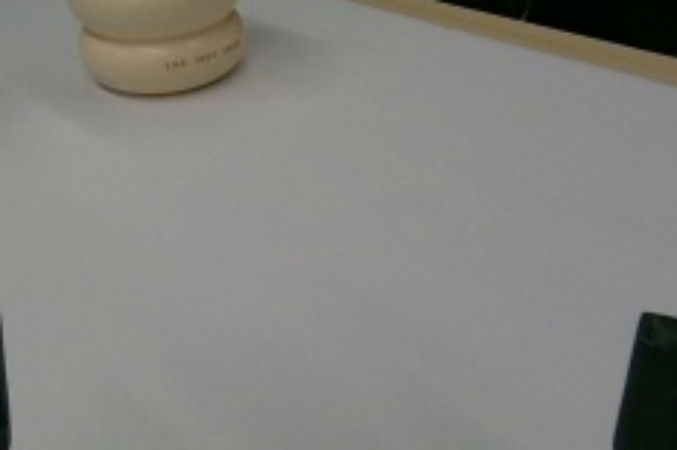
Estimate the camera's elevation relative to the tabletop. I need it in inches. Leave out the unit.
6.7
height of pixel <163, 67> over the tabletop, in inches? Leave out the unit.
0.8
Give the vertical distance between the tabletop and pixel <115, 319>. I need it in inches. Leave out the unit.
0.0
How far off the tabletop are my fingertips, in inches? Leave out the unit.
3.6
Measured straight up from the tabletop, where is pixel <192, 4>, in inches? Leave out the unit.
2.0
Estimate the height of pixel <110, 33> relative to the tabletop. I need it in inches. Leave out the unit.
1.5
